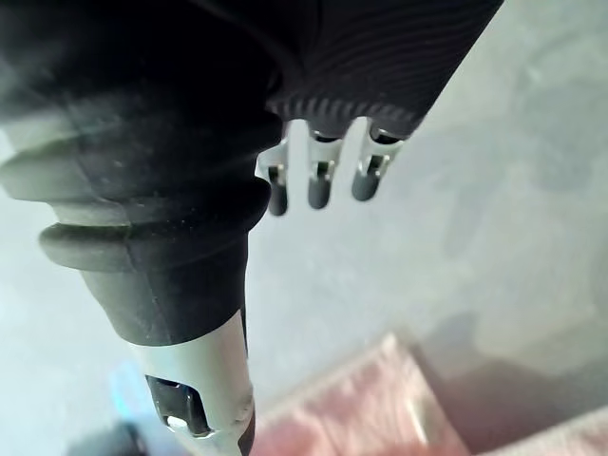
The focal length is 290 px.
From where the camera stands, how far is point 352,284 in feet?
0.93

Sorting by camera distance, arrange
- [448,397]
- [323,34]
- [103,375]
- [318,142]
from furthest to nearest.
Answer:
[448,397]
[103,375]
[318,142]
[323,34]

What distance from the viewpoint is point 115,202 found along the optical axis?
5.1cm

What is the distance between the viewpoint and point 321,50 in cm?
6.2

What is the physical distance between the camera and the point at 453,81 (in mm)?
293

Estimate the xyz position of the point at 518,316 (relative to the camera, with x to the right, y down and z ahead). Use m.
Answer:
(0.234, 0.080, 0.302)

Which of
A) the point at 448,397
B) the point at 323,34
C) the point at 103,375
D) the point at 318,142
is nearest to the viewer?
the point at 323,34

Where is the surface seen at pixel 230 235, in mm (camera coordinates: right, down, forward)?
(-14, -1, 62)

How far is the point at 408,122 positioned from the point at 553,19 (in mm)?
374

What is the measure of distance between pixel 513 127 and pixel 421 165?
11.0 cm

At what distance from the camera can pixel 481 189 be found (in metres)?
0.30

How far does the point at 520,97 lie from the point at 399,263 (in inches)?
8.63

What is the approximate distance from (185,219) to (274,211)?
0.392ft

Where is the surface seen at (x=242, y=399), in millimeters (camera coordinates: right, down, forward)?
(-17, 50, 91)

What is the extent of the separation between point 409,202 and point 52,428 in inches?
15.66

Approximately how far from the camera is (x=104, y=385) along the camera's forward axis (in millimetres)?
263

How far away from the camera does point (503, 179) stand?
30.0 centimetres

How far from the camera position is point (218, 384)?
8.0 centimetres

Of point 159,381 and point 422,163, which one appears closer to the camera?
point 159,381

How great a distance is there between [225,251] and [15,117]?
40 millimetres

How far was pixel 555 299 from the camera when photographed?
12.06 inches

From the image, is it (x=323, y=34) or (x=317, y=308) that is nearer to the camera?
(x=323, y=34)
